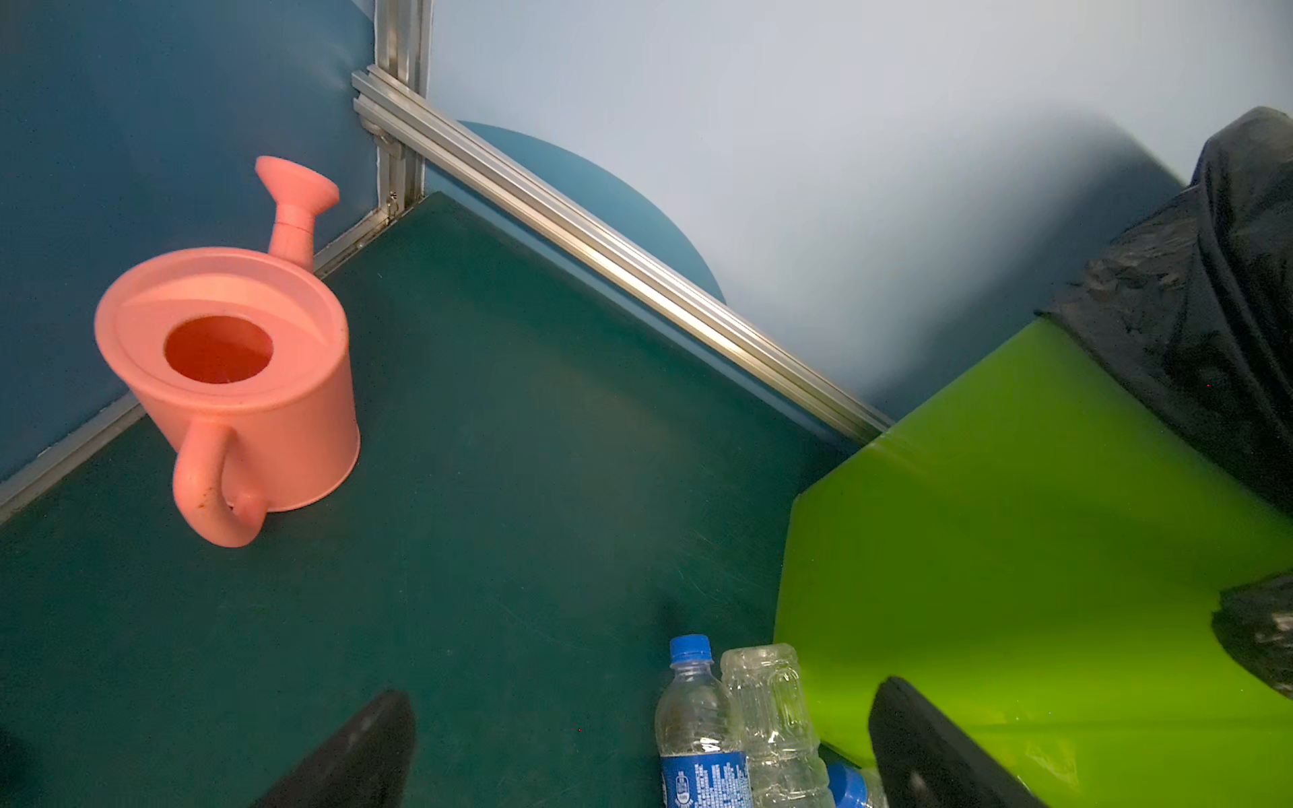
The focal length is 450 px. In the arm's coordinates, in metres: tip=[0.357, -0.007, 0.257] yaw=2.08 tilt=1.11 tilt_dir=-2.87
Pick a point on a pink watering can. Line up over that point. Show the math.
Pink watering can: pixel (222, 332)
Spot straight below the gripper: (464, 741)
Offset right in the image ≈ -0.162 m
Offset up in the image ≈ 0.157 m
Image right, in the arm's axes = (cos(yaw), sin(yaw)) = (cos(2.08), sin(2.08)) = (-0.487, 0.873)
Image up, in the arm's axes = (-sin(yaw), cos(yaw)) = (-0.873, -0.487)
Move = offset right * image right + offset up * image up = -0.162 * (-0.487, 0.873) + 0.157 * (-0.873, -0.487) = (-0.058, -0.218) m
Goal = tip + move = (0.357, -0.007) + (-0.058, -0.218) = (0.299, -0.225) m
Length of the move = sqrt((-0.058)^2 + (-0.218)^2) = 0.226 m
Lined up before the move (within 0.02 m)? 0.226 >= 0.02, so no
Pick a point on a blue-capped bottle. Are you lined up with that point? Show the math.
Blue-capped bottle: pixel (698, 714)
Spot straight below the gripper: (464, 741)
Offset right in the image ≈ 0.141 m
Offset up in the image ≈ 0.013 m
Image right, in the arm's axes = (cos(yaw), sin(yaw)) = (cos(2.08), sin(2.08)) = (-0.487, 0.873)
Image up, in the arm's axes = (-sin(yaw), cos(yaw)) = (-0.873, -0.487)
Move = offset right * image right + offset up * image up = 0.141 * (-0.487, 0.873) + 0.013 * (-0.873, -0.487) = (-0.080, 0.117) m
Goal = tip + move = (0.357, -0.007) + (-0.080, 0.117) = (0.277, 0.110) m
Length of the move = sqrt((-0.080)^2 + 0.117^2) = 0.142 m
Lined up (within 0.02 m)? 0.142 >= 0.02, so no
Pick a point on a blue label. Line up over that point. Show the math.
Blue label: pixel (707, 781)
Spot straight below the gripper: (464, 741)
Offset right in the image ≈ 0.140 m
Offset up in the image ≈ -0.021 m
Image right, in the arm's axes = (cos(yaw), sin(yaw)) = (cos(2.08), sin(2.08)) = (-0.487, 0.873)
Image up, in the arm's axes = (-sin(yaw), cos(yaw)) = (-0.873, -0.487)
Move = offset right * image right + offset up * image up = 0.140 * (-0.487, 0.873) + (-0.021) * (-0.873, -0.487) = (-0.050, 0.132) m
Goal = tip + move = (0.357, -0.007) + (-0.050, 0.132) = (0.307, 0.125) m
Length of the move = sqrt((-0.050)^2 + 0.132^2) = 0.141 m
Lined up before the move (within 0.02 m)? 0.141 >= 0.02, so no
